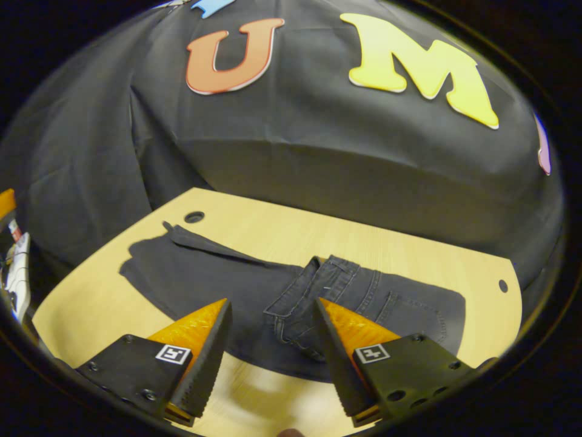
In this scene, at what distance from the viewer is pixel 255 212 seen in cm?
48.8

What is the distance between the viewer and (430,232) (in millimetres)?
411

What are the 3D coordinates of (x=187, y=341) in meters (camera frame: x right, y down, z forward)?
(-0.052, 0.073, 0.071)

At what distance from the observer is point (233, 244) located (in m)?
0.377

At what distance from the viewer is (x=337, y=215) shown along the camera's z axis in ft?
1.584

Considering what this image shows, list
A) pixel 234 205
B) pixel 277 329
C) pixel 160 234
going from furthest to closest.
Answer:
1. pixel 234 205
2. pixel 160 234
3. pixel 277 329

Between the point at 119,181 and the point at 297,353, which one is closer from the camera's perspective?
the point at 297,353

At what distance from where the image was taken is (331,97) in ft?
1.042

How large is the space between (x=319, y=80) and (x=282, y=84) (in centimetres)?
8.1

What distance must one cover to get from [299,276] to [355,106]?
375mm

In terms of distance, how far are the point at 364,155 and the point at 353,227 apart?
19.3 centimetres

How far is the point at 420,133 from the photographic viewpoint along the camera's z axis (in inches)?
11.46

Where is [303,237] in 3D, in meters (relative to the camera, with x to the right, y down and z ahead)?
(0.027, 0.045, 0.414)

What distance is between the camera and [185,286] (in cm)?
25.7

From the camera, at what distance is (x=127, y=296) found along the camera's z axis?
0.717 feet

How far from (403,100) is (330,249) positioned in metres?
0.388

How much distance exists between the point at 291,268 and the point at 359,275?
0.362ft

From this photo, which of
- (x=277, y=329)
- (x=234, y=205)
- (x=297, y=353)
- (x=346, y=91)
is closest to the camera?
(x=297, y=353)

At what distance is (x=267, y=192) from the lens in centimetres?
50.4

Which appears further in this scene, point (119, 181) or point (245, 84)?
point (119, 181)

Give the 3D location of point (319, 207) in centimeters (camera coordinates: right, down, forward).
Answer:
(7.1, -3.2, 48.5)

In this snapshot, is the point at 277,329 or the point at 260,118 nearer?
the point at 277,329

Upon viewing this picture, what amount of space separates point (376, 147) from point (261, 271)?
34.7 centimetres
